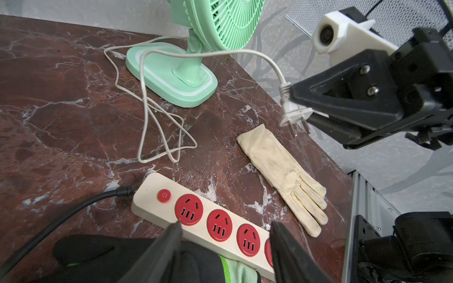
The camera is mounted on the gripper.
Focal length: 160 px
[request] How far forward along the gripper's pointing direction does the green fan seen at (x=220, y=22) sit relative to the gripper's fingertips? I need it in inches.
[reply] 8.9 inches
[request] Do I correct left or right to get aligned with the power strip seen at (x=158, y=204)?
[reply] left
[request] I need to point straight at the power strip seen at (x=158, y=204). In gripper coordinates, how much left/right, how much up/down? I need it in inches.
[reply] left: 3.2 inches, then down: 2.5 inches
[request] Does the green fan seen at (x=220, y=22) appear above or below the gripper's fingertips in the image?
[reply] above
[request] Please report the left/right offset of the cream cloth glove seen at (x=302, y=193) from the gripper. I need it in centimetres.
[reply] right: 17.4 centimetres
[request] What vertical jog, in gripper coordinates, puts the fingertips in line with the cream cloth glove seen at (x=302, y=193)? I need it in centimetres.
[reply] down: 17.2 centimetres
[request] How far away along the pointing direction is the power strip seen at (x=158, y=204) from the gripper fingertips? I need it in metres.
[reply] 0.076 metres
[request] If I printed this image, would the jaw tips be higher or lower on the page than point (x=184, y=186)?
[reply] lower
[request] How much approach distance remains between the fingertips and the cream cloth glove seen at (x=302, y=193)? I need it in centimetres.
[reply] 20.7 centimetres
